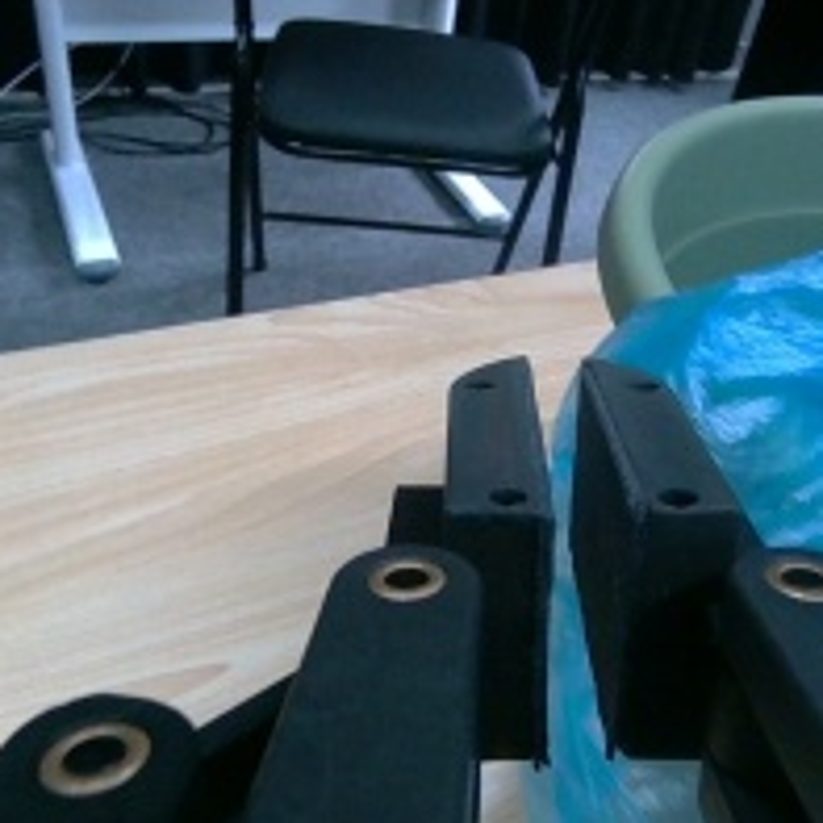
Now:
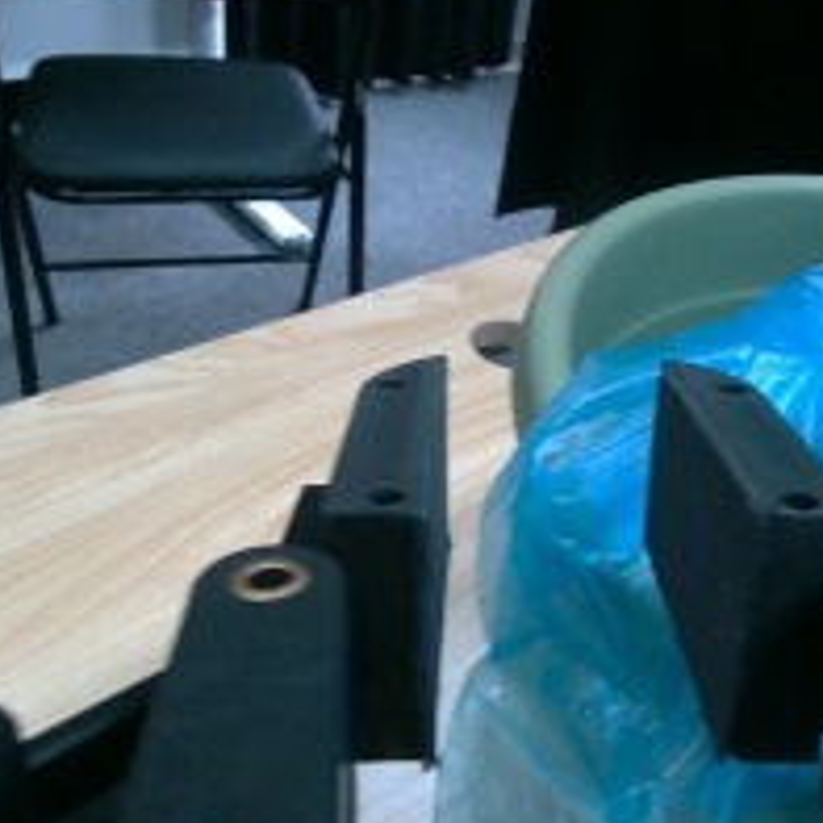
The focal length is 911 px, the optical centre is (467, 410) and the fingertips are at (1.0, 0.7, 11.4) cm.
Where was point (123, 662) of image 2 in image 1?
[319, 555]
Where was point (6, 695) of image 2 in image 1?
[212, 564]
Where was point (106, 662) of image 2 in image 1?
[304, 552]
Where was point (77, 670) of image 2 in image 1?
[276, 554]
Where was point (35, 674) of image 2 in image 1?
[239, 551]
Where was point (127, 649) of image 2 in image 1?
[323, 545]
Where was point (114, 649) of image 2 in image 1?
[311, 543]
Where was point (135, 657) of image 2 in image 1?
[327, 553]
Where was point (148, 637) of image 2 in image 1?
[341, 539]
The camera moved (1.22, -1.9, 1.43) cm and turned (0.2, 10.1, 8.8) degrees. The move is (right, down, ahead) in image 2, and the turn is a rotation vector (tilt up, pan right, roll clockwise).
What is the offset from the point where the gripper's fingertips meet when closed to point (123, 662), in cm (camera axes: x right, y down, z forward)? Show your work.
Match in image 1: (319, 555)
Lens distortion: small
Without the rotation = (319, 555) rotated by (-0.2, -10.1, -8.8) degrees = (174, 599)
Disparity in y = 599 - 662 = -63 px
Pixels from centre = 599 - 410 = 189 px
Depth = (focal length * move down - pixels from centre * move ahead) / disparity = (911 * (-1.9) - 189 * 1.43) / (-63) = (-1730.9 - 270.27) / (-63) = -2001.17 / (-63) = 31.8 cm
Right of the camera = (x - centre x) * depth / focal length = (123 - 467) * 31.8 / 911 = -12.0 cm
Down from the camera = (y - centre y) * depth / focal length = (662 - 410) * 31.8 / 911 = 8.8 cm
From the fingertips = (right, down, depth) - fingertips = (-12.0, 8.8, 31.8) - (1.0, 0.7, 11.4) = (-13.0, 8.1, 20.4) cm
Would the fingertips close on that exact spot? no
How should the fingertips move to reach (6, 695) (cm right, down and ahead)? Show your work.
Match in image 1: (212, 564)
Lens distortion: small
Without the rotation = (212, 564) rotated by (-0.2, -10.1, -8.8) degrees = (58, 630)
Disparity in y = 630 - 695 = -65 px
Pixels from centre = 630 - 410 = 220 px
Depth = (focal length * move down - pixels from centre * move ahead) / disparity = (911 * (-1.9) - 220 * 1.43) / (-65) = (-1730.9 - 314.6) / (-65) = -2045.5 / (-65) = 31.5 cm
Right of the camera ~ -16.2 cm
Down from the camera ~ 9.9 cm
From the fingertips = (right, down, depth) - fingertips = (-16.2, 9.9, 31.5) - (1.0, 0.7, 11.4) = (-17.2, 9.2, 20.1) cm
Would the fingertips close on that exact spot? no
